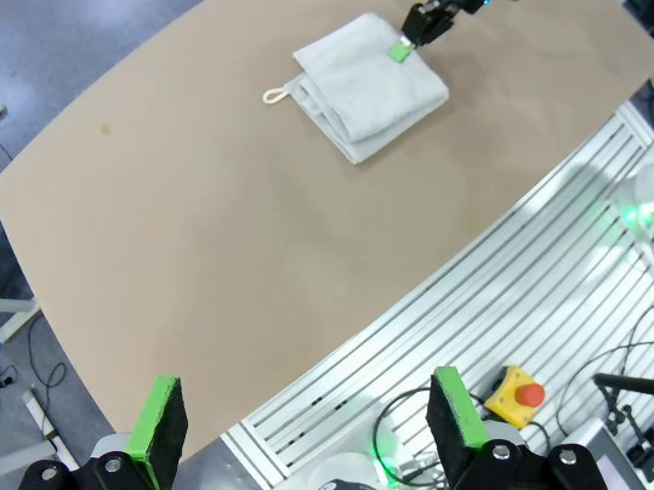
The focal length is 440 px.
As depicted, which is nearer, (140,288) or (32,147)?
(140,288)

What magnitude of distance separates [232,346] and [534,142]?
1.761 ft

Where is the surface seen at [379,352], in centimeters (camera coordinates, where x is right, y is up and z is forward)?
(8.7, -17.6, 70.7)

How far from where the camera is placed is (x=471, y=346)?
70.2 centimetres

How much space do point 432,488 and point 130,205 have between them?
643 mm

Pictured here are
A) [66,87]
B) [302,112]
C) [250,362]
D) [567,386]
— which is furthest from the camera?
[66,87]

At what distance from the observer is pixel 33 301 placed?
144.6 centimetres

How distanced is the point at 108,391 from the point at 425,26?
0.68 metres

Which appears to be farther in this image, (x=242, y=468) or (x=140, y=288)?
(x=242, y=468)

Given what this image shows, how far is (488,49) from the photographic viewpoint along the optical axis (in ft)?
2.10

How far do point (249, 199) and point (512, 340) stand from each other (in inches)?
19.41

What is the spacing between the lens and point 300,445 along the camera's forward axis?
687 millimetres

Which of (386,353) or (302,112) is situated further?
(386,353)

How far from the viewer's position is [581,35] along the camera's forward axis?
2.107ft

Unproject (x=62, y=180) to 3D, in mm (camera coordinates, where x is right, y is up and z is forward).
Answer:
(-436, 112, 634)

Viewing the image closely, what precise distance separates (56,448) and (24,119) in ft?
4.79

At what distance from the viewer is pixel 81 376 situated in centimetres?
58.1

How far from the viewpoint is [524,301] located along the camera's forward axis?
2.330 feet

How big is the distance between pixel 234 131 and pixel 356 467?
541mm

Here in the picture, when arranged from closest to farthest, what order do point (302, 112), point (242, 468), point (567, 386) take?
point (302, 112) < point (567, 386) < point (242, 468)

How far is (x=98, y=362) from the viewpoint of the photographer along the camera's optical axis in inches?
22.98

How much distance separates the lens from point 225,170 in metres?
0.62

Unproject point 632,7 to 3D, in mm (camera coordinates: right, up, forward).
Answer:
(1566, 1221, 1617)
